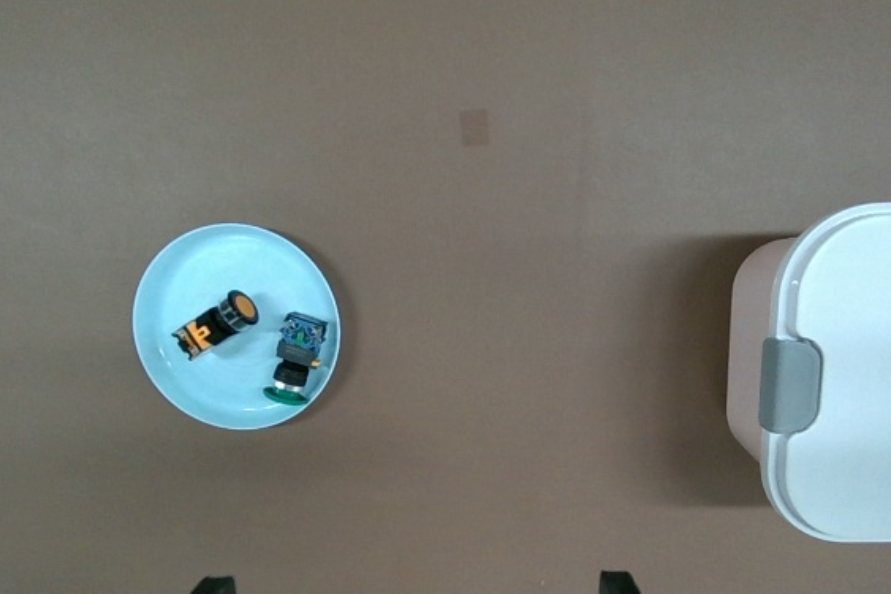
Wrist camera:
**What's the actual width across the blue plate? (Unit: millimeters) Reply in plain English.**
Approximately 184 mm.

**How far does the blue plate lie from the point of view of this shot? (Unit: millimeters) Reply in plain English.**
Roughly 550 mm.

